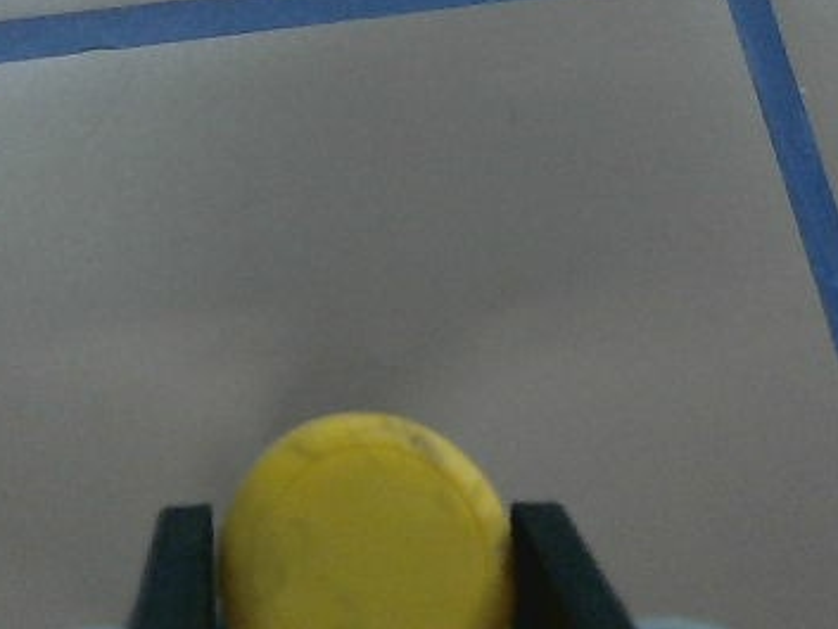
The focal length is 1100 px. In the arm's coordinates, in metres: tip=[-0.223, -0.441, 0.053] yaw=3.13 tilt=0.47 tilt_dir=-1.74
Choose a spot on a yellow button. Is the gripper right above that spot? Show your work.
Yellow button: pixel (364, 537)
Spot straight below the gripper: (359, 575)
Error right in the picture ≈ -0.002 m
Error up in the picture ≈ 0.005 m
Picture right, in the arm's axes = (cos(yaw), sin(yaw)) = (cos(3.13), sin(3.13)) = (-1.000, 0.012)
Picture up, in the arm's axes = (-sin(yaw), cos(yaw)) = (-0.012, -1.000)
Move = error right × picture right + error up × picture up = -0.002 × (-1.000, 0.012) + 0.005 × (-0.012, -1.000) = (0.002, -0.005) m
New position = tip + move = (-0.223, -0.441) + (0.002, -0.005) = (-0.221, -0.446) m
Distance to move = √(0.002² + (-0.005)²) = 0.005 m
Lined up (within 0.02 m)? 0.005 < 0.02, so yes
